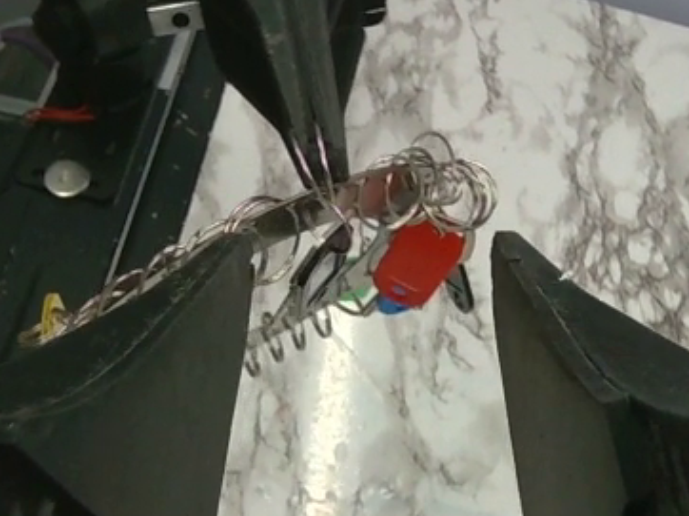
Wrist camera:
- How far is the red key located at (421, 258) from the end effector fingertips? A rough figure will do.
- Looks like 0.06 m.
